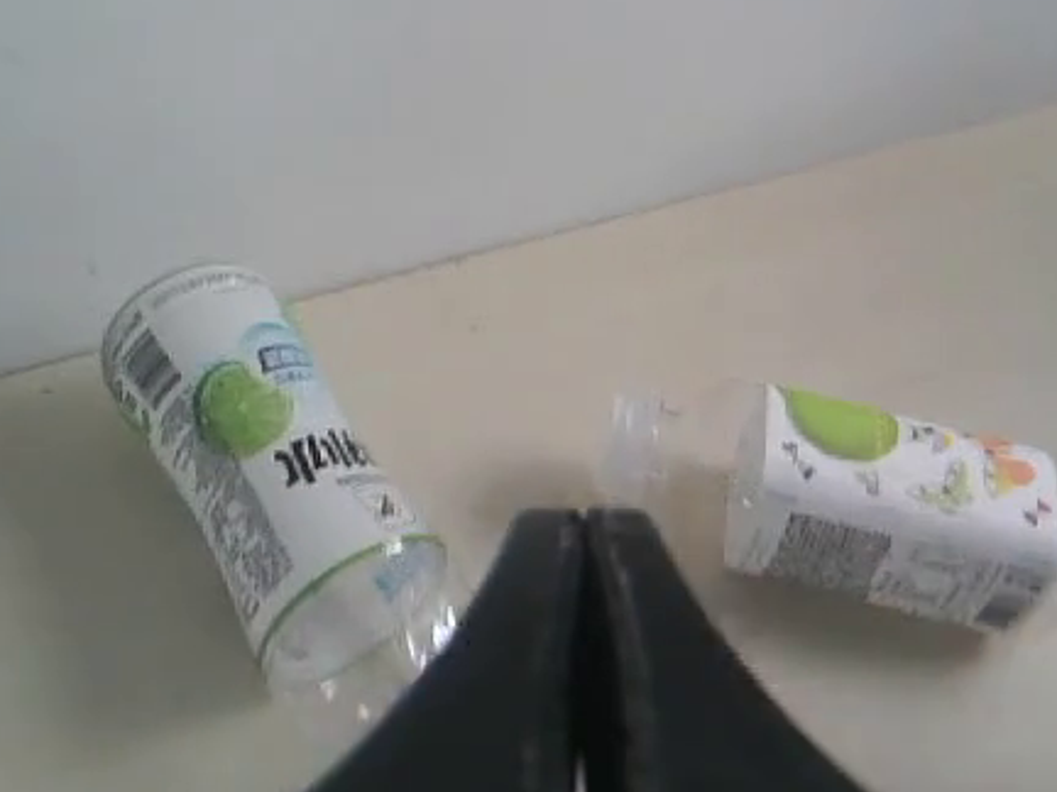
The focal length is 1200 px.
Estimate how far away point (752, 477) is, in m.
0.449
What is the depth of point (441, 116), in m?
0.495
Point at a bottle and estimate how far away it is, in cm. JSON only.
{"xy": [916, 517], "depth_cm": 43.0}
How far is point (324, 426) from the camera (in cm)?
41.1
